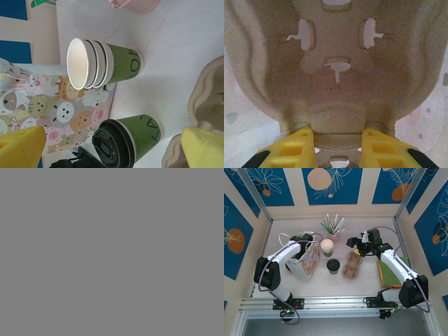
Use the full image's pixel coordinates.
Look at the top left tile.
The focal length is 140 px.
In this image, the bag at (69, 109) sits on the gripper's left.
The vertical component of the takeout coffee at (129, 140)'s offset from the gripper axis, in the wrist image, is 0.094 meters down.
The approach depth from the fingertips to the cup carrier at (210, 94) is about 0.073 meters.
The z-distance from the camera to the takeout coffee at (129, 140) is 0.204 meters.
